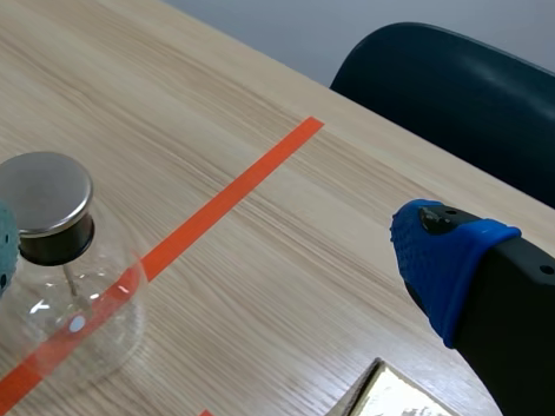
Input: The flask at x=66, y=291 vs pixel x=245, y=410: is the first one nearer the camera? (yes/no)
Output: yes
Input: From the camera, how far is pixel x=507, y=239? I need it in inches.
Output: 3.4 inches
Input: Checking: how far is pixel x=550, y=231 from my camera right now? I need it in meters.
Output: 0.477 meters
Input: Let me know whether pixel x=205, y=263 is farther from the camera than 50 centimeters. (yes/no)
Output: no
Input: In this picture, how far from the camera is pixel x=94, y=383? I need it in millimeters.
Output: 303 millimeters
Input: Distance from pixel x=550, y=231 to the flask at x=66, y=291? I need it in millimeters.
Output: 455 millimeters
